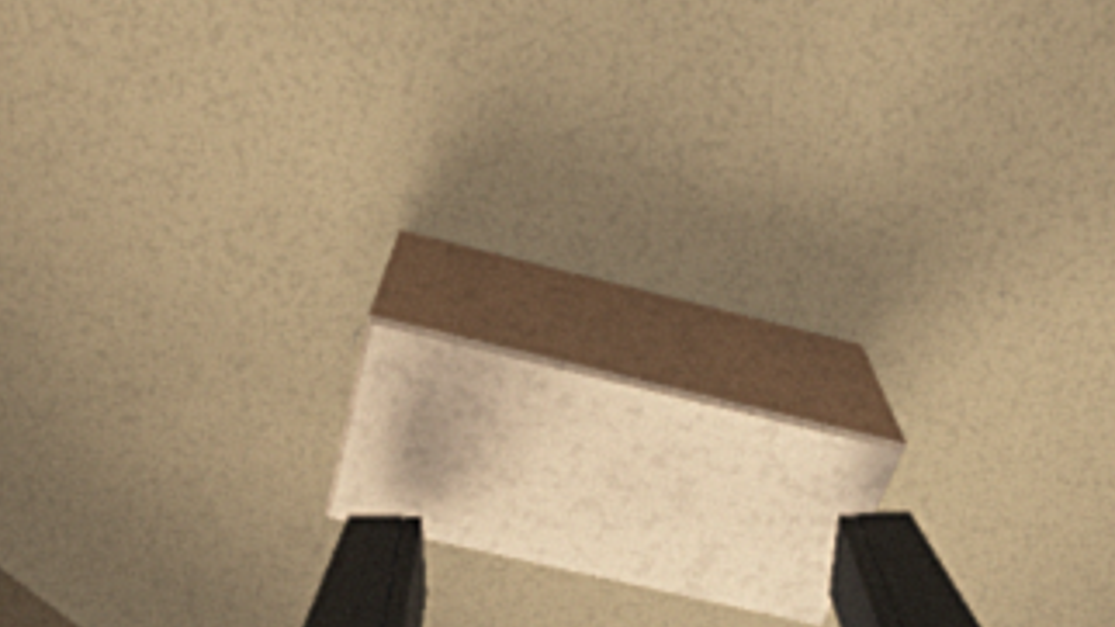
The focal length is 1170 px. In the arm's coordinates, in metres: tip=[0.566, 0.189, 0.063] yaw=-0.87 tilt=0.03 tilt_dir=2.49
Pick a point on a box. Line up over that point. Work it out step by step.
Box: pixel (611, 431)
Spot straight below the gripper: (627, 514)
Gap right in the image ~ -0.003 m
Gap up in the image ~ 0.014 m
Image right, in the arm's axes = (cos(yaw), sin(yaw)) = (cos(-0.87), sin(-0.87)) = (0.645, -0.764)
Image up, in the arm's axes = (-sin(yaw), cos(yaw)) = (0.764, 0.645)
Move = gap right * image right + gap up * image up = -0.003 * (0.645, -0.764) + 0.014 * (0.764, 0.645) = (0.009, 0.011) m
Target = tip + move = (0.566, 0.189) + (0.009, 0.011) = (0.575, 0.200) m
Distance to move = sqrt(0.009**2 + 0.011**2) = 0.014 m
Already lined up (within 0.02 m)? 0.014 < 0.02, so yes
